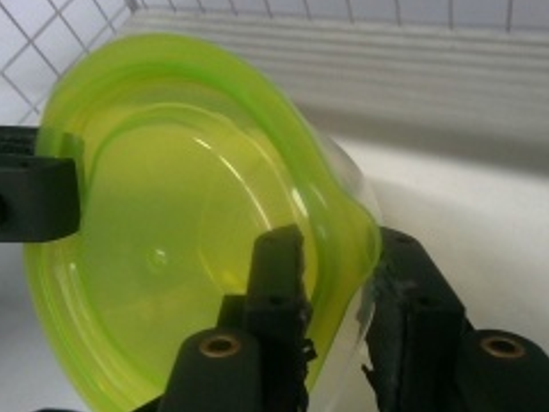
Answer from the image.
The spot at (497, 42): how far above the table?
0.0 in
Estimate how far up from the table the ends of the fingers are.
2.4 in
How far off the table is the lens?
6.1 in
